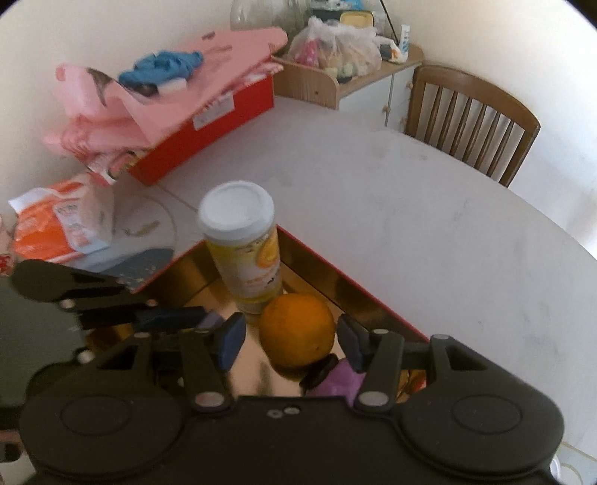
Guess how far the surface at (406, 173) is from the lens.
About 13.3 inches
Say the depth of the surface at (322, 430).
About 1.9 inches
What distance separates the surface at (192, 106) from the camera?
About 9.5 inches
Give the depth of the surface at (270, 48) relative to the camera.
About 13.1 inches
